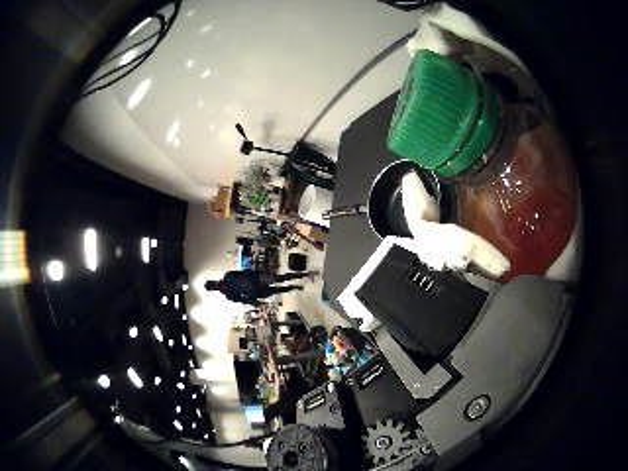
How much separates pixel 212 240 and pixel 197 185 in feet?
12.679

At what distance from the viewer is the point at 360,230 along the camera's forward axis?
52.7cm

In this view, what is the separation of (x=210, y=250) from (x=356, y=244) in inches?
263.89

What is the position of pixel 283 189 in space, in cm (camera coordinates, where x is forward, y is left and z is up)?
(139.8, 25.0, 41.5)

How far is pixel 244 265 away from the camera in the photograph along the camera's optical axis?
5.267 m

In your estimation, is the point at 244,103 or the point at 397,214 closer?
the point at 397,214

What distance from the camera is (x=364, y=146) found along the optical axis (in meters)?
0.556

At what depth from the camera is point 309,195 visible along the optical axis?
129.3cm

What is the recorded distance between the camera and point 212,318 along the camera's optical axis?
17.997ft

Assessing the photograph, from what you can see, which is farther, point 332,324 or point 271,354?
point 332,324

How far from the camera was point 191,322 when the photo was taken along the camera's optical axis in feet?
16.694

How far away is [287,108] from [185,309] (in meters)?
8.142

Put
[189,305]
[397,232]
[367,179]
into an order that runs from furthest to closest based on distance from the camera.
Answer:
1. [189,305]
2. [367,179]
3. [397,232]

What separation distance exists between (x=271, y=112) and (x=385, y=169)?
725mm

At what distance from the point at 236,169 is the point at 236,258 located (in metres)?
5.259

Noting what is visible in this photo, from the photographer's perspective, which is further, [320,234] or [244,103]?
[320,234]

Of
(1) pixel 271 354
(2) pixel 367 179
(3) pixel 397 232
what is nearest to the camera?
(3) pixel 397 232

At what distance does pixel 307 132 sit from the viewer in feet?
2.723

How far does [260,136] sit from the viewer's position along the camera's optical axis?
0.912 meters

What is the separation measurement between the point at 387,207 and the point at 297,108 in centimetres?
67.0

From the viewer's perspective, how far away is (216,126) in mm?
783

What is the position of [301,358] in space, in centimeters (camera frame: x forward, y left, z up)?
(175.1, 12.0, -180.1)

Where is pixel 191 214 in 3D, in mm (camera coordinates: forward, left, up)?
(5309, 5012, 755)
